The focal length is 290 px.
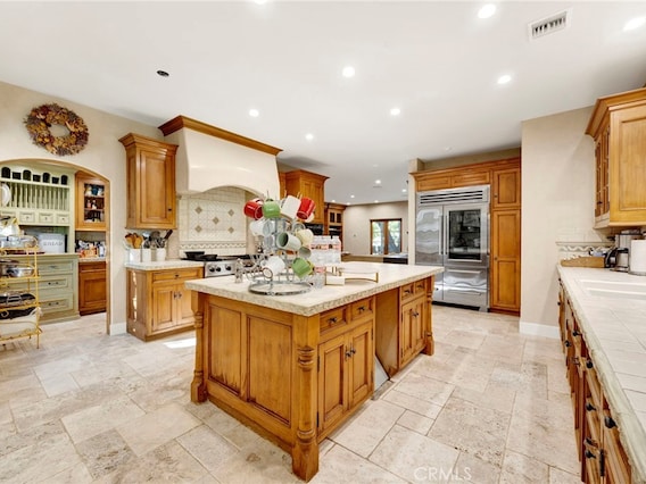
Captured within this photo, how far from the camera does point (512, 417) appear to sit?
1.99m

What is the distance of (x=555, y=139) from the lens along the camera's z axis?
3.60 meters

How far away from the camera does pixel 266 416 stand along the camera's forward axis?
173cm

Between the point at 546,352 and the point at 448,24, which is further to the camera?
the point at 546,352

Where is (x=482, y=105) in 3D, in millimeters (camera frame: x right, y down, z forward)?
(1794, -1540, 3322)

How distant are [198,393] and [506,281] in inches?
183

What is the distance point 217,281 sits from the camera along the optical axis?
2127 mm

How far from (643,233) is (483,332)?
187cm

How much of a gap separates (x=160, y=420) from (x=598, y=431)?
226 centimetres

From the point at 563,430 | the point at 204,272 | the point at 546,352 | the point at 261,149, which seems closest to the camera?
the point at 563,430

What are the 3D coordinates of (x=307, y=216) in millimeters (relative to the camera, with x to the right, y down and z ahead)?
(-99, -164, 1871)

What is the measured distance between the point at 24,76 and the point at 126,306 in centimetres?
260

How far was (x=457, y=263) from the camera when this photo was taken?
16.7ft

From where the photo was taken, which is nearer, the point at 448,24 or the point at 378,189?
the point at 448,24

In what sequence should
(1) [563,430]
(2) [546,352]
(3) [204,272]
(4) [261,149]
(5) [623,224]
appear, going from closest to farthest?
(1) [563,430] → (5) [623,224] → (2) [546,352] → (3) [204,272] → (4) [261,149]

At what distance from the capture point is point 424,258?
17.7ft

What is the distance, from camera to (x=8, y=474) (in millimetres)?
1461

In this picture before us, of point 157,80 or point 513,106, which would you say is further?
point 513,106

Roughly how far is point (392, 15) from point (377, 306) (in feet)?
7.16

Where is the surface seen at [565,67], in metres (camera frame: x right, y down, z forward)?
(2.13, -1.53, 2.61)

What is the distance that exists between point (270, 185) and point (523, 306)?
3.94 meters

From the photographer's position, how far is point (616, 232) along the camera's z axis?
3320 mm

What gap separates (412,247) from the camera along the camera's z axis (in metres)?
5.57
